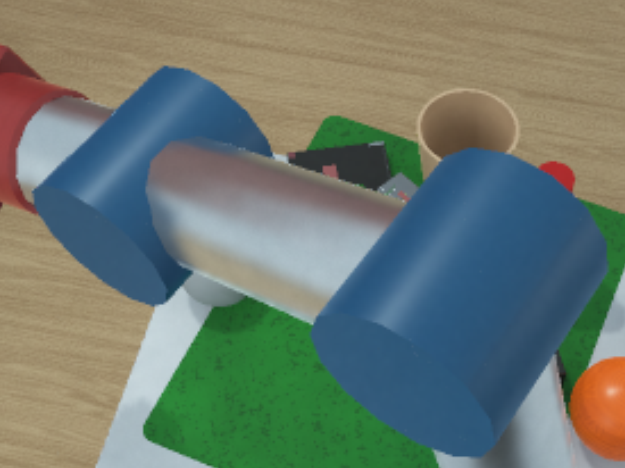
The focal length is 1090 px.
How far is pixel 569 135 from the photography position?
6.817 ft

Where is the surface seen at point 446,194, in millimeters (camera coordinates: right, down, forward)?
(54, -16, 437)

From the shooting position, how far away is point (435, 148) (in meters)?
0.93

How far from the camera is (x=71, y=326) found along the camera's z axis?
1897 millimetres

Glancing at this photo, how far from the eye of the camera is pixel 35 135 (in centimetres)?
60.5

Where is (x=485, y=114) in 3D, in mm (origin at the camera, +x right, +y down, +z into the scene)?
(145, -100, 908)

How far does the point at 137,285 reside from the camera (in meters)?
0.59

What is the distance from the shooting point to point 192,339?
2.964 feet

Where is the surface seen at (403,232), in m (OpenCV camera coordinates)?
(0.036, 0.000, 0.431)

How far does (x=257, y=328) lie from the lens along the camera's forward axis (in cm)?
90.6

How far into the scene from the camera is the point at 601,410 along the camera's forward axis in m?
0.78

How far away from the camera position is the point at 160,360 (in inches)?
35.21
